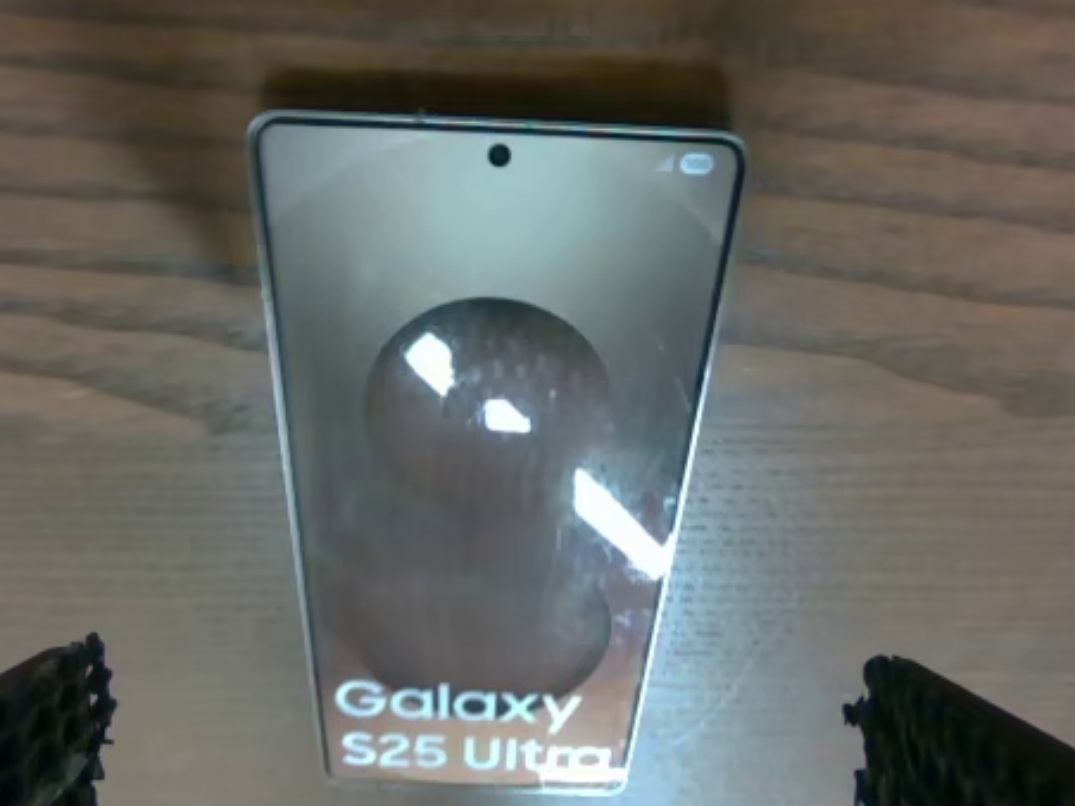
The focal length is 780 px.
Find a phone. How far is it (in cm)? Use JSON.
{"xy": [498, 250], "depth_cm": 12.6}
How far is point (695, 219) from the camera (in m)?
0.123
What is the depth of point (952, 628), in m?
0.184
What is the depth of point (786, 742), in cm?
20.5
